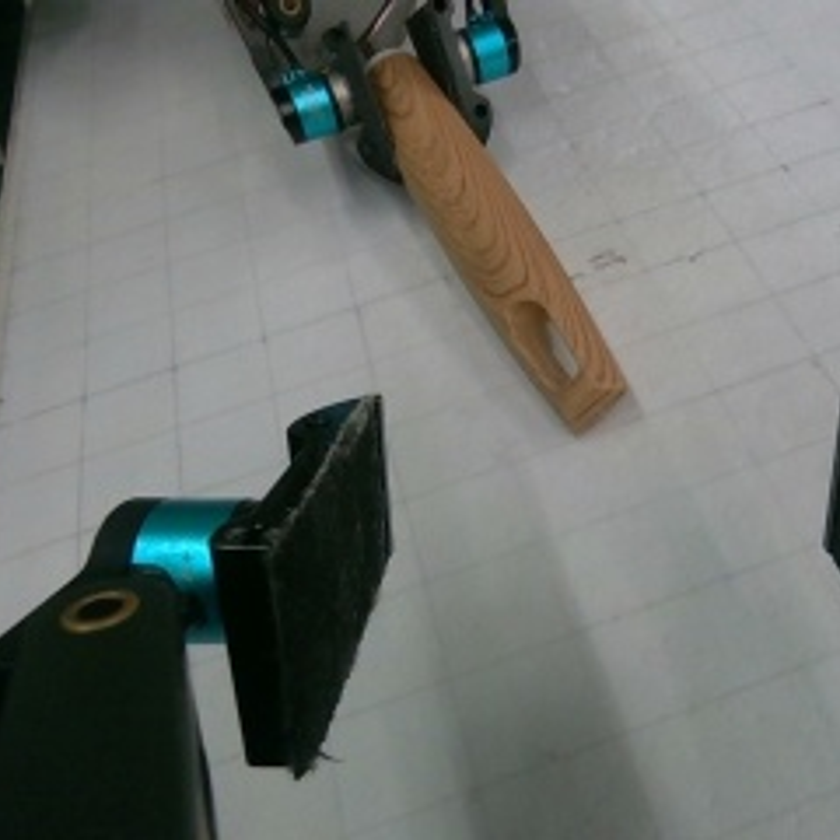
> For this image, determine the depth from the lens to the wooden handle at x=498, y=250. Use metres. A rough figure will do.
About 0.17 metres.
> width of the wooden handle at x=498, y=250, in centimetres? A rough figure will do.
About 2 centimetres.
